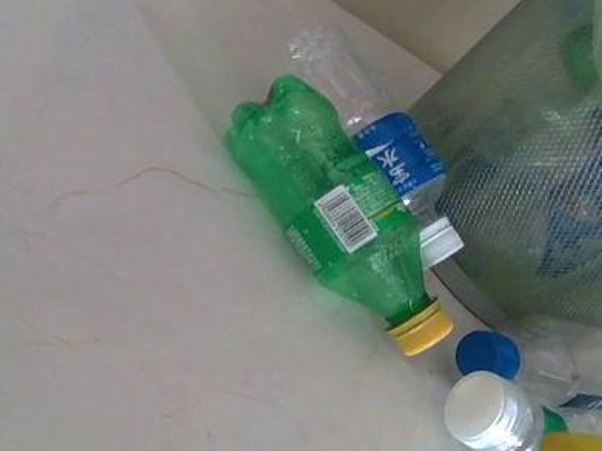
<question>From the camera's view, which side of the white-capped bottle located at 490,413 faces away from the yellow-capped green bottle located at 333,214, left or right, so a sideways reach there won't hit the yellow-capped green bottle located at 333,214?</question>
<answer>right</answer>
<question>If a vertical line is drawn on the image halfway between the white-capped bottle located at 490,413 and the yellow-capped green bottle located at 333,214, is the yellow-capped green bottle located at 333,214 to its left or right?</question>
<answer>left</answer>
